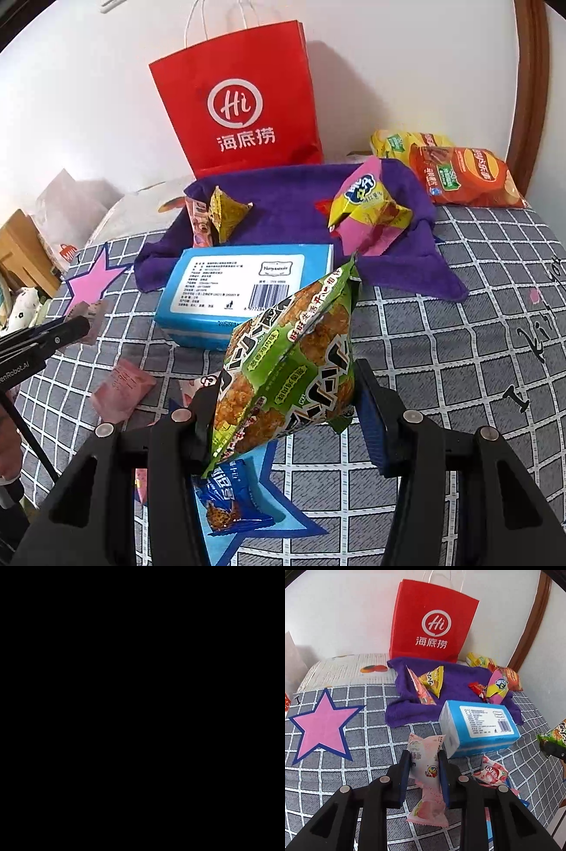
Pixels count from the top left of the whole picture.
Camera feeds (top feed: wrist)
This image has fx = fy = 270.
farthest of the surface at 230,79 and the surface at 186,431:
The surface at 230,79.
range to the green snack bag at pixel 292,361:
7.4 cm.
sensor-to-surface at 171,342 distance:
27.0 cm.
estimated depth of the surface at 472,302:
22.7 cm.
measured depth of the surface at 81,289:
37.5 cm.
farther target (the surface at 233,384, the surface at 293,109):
The surface at 293,109.
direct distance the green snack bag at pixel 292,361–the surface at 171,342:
23.6 cm.
